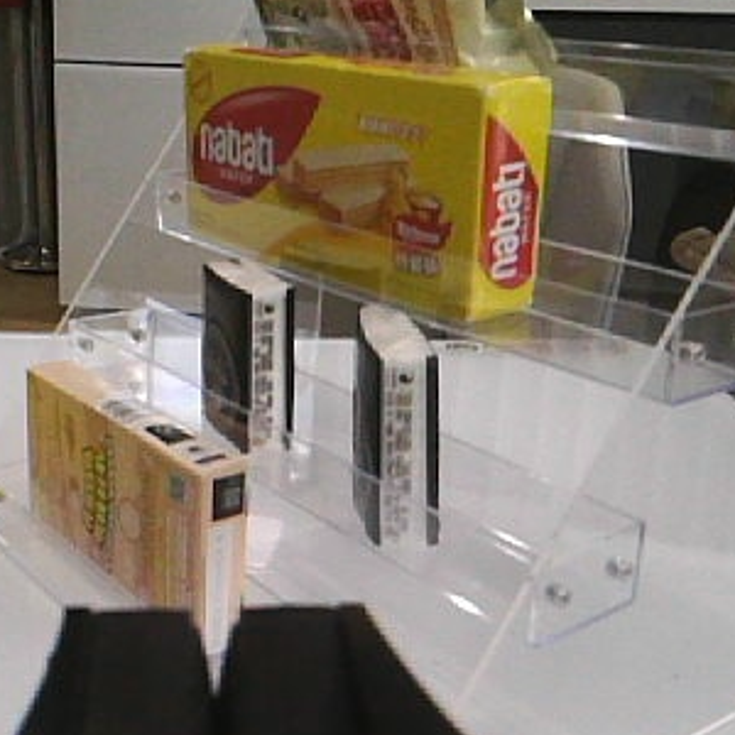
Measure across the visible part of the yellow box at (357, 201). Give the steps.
Actual size ≈ 9.4 cm
Edge pixels: (349, 284), (371, 62)
Size in the image = √((371 - 349)² + (284 - 62)²) = 223 px
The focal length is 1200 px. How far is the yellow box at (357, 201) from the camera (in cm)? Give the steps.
Depth = focal length × actual size / size in the image = 1200 × 9.4 / 223 = 50.6 cm
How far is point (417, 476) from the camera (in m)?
0.437
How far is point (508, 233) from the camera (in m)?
0.471
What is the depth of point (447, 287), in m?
0.479
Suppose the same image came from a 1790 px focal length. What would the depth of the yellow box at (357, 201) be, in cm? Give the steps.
Depth = focal length × actual size / size in the image = 1790 × 9.4 / 223 = 75.5 cm
